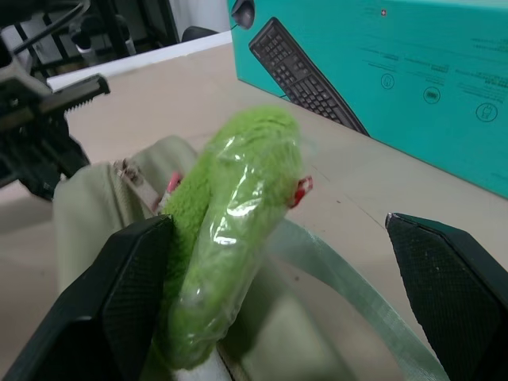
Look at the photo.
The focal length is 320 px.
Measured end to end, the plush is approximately 0.072 m.
